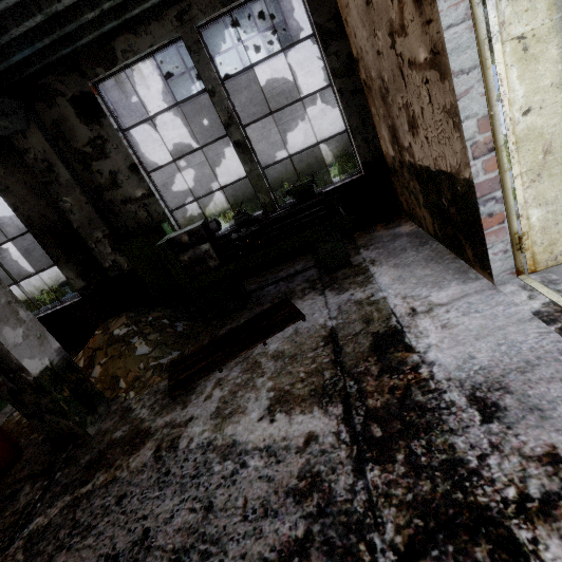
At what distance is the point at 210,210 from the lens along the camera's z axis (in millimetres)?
16612

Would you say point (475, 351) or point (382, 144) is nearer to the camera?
point (475, 351)

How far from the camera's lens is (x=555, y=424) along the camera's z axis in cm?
211

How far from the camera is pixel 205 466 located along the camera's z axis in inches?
124

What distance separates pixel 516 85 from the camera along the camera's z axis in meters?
2.68

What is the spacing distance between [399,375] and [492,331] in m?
0.94

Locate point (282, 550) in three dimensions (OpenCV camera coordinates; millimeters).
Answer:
(18, 1771, 2224)

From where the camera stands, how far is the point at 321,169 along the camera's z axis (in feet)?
46.5

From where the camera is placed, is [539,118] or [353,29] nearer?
[539,118]

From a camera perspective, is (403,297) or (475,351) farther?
(403,297)

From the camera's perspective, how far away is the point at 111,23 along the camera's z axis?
494 cm

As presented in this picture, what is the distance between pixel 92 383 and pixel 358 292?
3861mm

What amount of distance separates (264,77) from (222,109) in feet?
33.2

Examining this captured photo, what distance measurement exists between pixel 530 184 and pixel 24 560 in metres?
5.72

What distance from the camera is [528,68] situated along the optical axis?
262cm

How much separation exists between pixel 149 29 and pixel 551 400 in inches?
271

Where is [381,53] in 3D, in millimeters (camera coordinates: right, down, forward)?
(1261, -2819, 4115)

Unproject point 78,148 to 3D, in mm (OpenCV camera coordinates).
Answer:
(-3519, -2321, 6123)

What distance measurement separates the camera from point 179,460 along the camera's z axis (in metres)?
3.38

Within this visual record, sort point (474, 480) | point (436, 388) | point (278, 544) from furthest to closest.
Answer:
point (436, 388) → point (278, 544) → point (474, 480)

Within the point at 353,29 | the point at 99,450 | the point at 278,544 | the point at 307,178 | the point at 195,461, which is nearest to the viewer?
the point at 278,544

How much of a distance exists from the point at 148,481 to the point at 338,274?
11.9ft

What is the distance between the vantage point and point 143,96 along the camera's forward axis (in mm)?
14663
